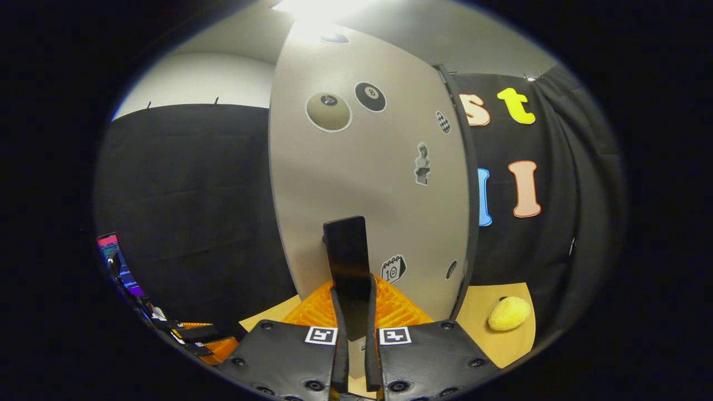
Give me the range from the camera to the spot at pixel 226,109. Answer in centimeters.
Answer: 94.3 centimeters, roughly.
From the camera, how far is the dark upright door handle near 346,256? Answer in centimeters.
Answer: Roughly 11.3 centimeters from the viewpoint.
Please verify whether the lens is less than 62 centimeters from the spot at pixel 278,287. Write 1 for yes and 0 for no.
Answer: 0
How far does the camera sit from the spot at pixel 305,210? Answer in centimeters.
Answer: Approximately 11.7 centimeters.
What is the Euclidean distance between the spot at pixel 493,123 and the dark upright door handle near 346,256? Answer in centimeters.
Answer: They're about 95.1 centimeters apart.
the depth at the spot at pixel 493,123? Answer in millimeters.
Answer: Depth: 591 millimeters.
